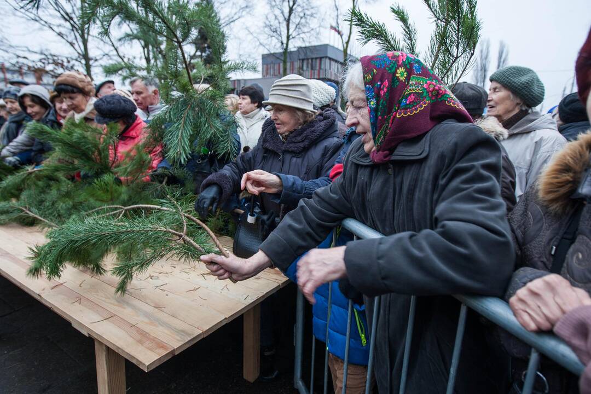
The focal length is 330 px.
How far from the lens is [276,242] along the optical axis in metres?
1.43

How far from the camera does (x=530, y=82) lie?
2455 millimetres

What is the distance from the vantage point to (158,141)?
2600mm

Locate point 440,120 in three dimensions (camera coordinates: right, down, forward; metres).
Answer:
(0.50, -0.27, 1.14)

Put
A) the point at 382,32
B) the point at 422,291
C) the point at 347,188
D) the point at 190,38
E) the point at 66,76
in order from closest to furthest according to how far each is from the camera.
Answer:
the point at 422,291
the point at 347,188
the point at 382,32
the point at 190,38
the point at 66,76

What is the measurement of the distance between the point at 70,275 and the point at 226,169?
1188mm

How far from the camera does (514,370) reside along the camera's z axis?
0.99 meters

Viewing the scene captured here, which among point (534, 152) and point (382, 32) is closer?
point (382, 32)

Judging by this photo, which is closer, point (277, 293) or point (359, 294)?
point (359, 294)

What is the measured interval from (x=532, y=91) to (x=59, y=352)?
422cm

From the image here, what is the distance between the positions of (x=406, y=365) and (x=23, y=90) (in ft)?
18.7

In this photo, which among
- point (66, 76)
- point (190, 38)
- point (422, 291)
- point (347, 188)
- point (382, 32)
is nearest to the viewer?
point (422, 291)

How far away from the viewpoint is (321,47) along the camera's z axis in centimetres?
1362

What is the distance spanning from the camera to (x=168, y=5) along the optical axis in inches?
83.4

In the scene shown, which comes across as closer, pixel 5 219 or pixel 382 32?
pixel 382 32

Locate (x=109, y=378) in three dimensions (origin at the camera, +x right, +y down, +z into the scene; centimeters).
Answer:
(-93, 91, 165)

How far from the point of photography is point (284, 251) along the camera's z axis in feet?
4.63

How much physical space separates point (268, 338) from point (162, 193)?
1374mm

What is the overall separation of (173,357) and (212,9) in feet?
8.88

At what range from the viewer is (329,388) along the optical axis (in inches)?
96.1

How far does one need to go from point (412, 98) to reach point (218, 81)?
194cm

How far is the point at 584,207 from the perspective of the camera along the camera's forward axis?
862 mm

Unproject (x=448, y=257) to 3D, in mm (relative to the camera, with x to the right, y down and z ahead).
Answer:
(387, 153, 834)
